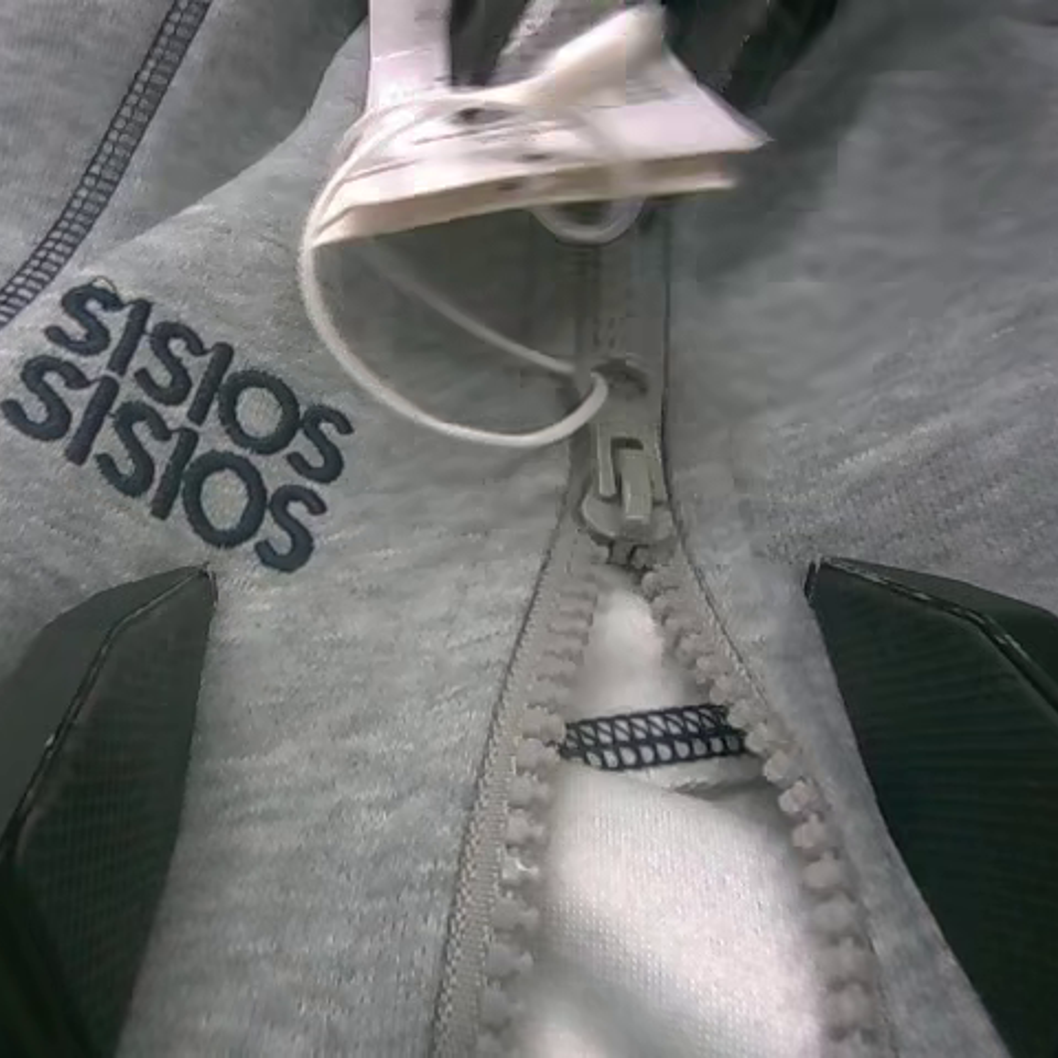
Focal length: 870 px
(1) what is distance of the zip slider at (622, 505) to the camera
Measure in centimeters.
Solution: 11.3 cm from the camera.
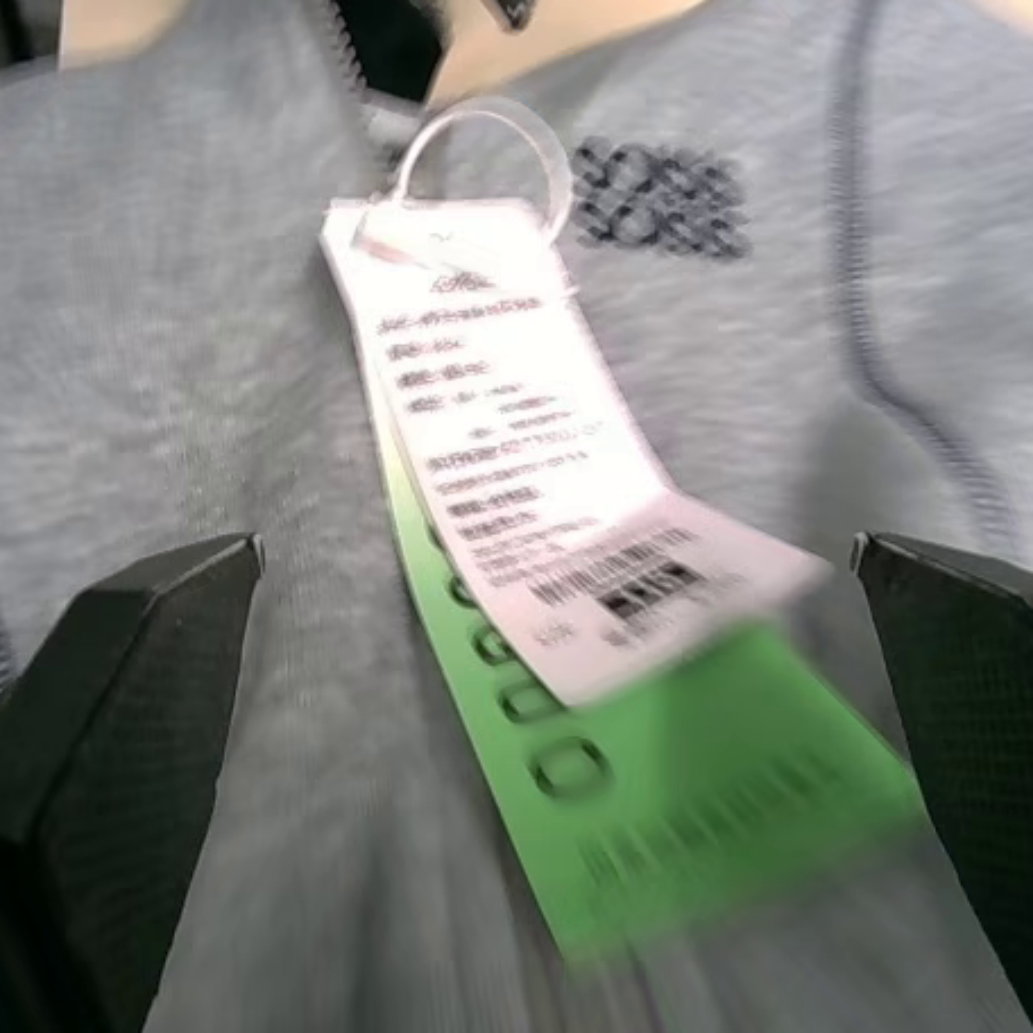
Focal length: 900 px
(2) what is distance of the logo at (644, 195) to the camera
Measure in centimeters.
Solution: 17.9 cm from the camera.
